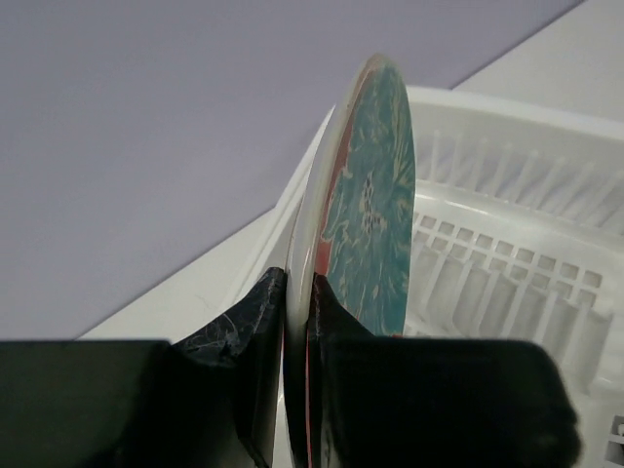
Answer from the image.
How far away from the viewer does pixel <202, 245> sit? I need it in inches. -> Around 18.2 inches
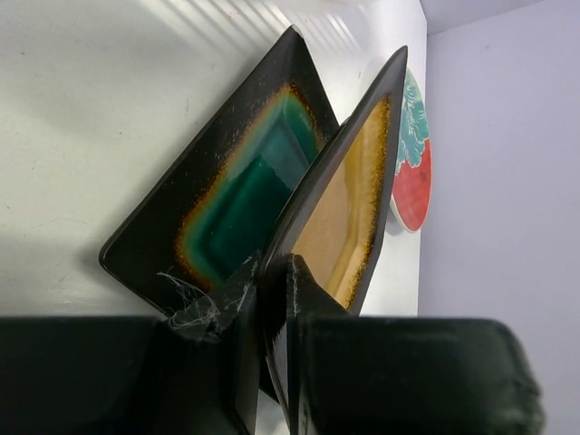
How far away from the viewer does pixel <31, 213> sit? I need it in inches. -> Around 5.2 inches
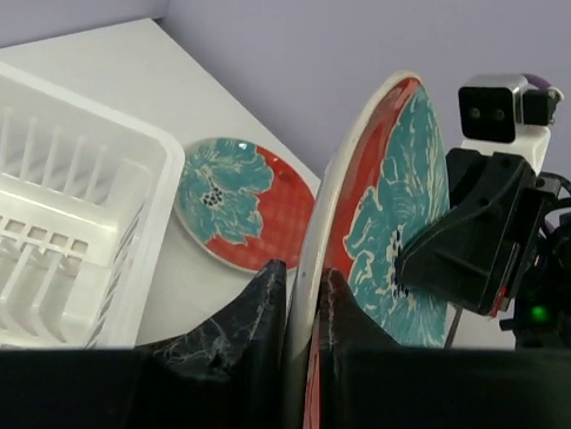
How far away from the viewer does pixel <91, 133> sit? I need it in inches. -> Around 16.9 inches
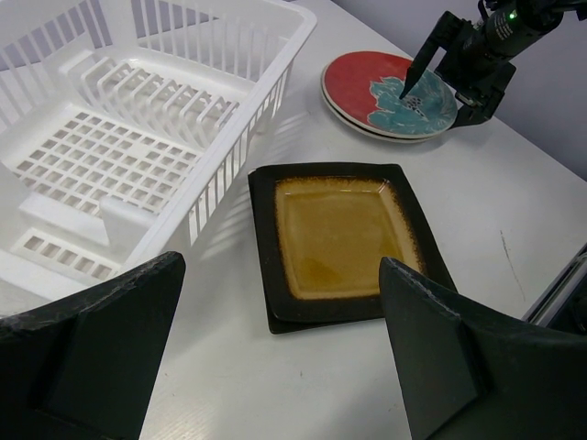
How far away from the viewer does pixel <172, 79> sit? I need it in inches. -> Around 20.6 inches
